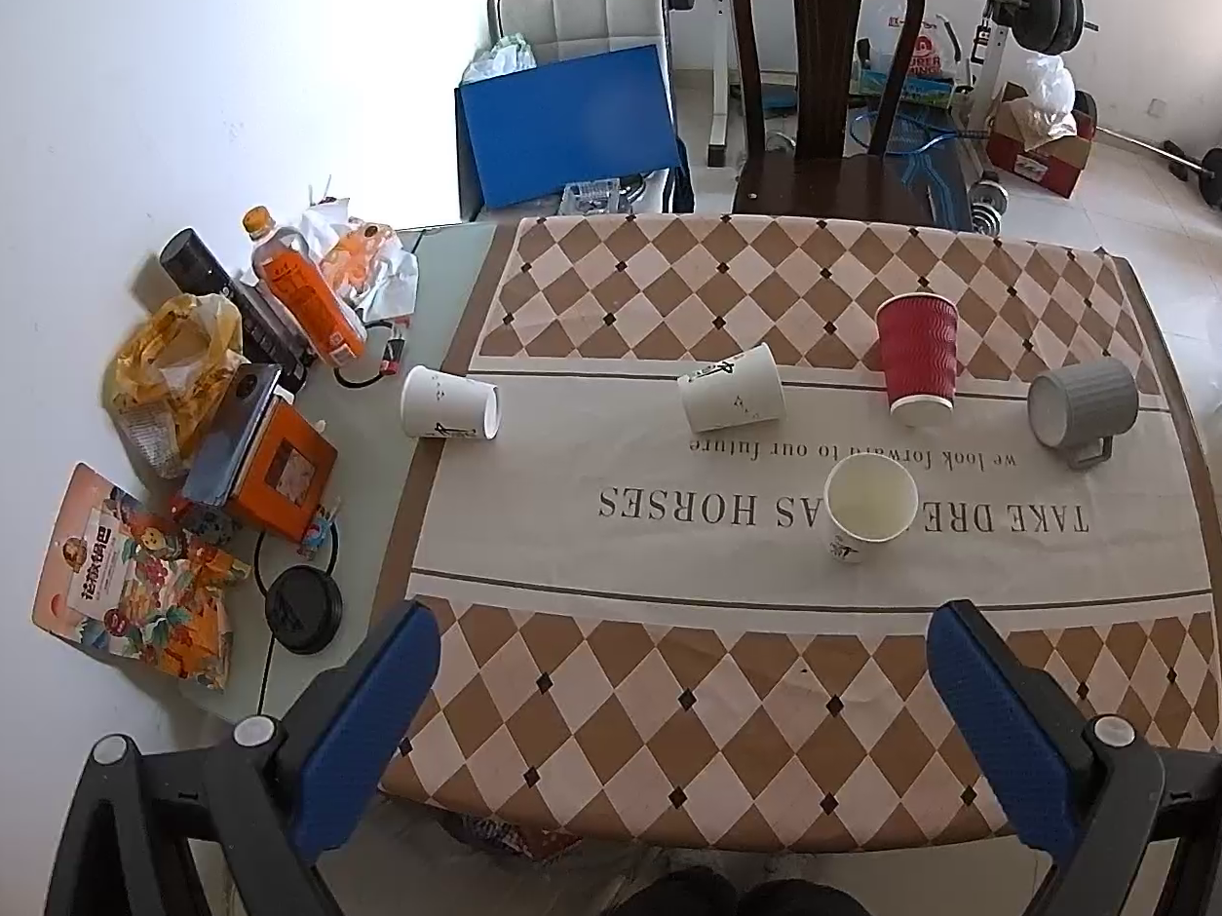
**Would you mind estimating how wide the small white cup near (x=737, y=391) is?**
6.2 cm

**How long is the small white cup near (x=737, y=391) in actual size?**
9.1 cm

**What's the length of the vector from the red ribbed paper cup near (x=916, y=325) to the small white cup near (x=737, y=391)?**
19.0 cm

